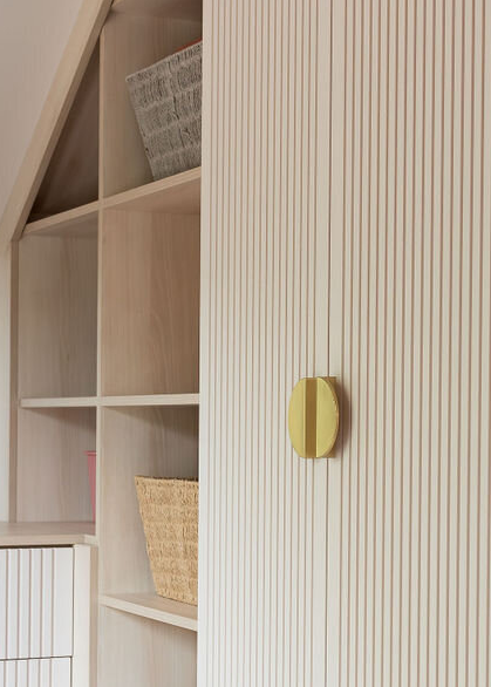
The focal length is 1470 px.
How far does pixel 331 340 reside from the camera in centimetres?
181

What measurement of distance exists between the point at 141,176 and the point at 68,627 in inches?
32.0

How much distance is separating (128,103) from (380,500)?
46.9 inches

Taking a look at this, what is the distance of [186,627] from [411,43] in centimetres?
98

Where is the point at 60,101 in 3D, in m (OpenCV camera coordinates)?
(-0.34, -0.44, 2.76)

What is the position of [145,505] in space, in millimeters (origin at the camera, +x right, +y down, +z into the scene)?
(-169, 275, 2466)

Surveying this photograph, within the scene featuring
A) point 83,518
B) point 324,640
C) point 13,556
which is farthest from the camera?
point 83,518

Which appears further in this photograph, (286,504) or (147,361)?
(147,361)

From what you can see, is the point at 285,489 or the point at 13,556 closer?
the point at 285,489

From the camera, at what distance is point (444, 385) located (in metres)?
1.57

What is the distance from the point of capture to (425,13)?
1.65 m

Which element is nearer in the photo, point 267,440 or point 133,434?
point 267,440

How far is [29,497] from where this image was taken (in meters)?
3.06

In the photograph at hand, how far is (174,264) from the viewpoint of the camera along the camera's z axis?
2632mm

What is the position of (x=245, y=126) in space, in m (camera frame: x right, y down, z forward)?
(0.00, -0.30, 2.05)

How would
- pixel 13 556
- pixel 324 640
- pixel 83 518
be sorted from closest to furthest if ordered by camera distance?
1. pixel 324 640
2. pixel 13 556
3. pixel 83 518

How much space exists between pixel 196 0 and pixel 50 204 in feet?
2.02

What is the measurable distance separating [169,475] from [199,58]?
74cm

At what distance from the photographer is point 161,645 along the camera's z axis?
2.58 metres

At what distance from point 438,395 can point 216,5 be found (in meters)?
0.82

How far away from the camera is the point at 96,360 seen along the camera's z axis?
3051 millimetres

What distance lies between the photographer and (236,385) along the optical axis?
203cm

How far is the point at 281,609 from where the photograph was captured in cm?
189
